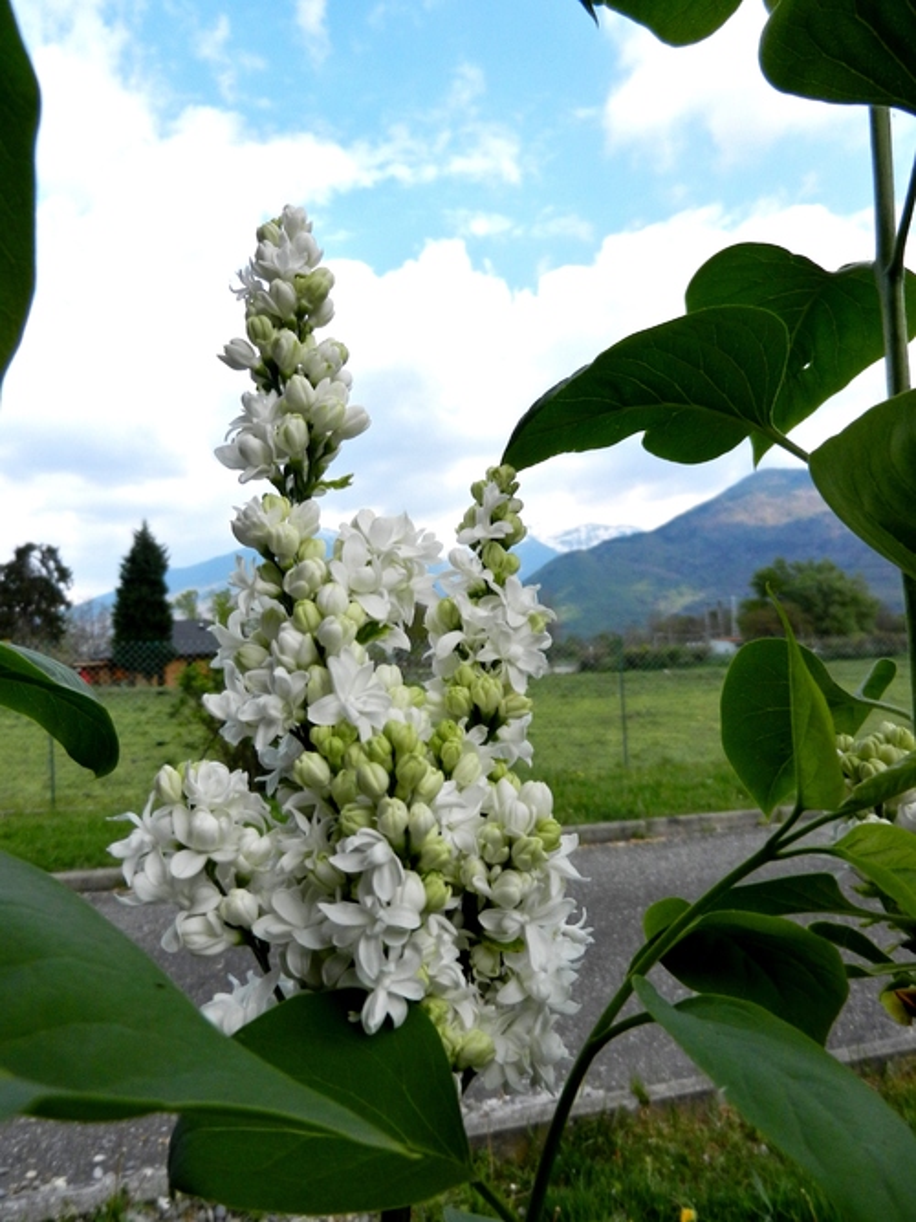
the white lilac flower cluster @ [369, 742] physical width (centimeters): 10.5
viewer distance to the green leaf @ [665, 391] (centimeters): 34.1
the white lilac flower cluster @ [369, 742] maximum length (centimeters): 22.0
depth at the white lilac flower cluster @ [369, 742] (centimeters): 33.1
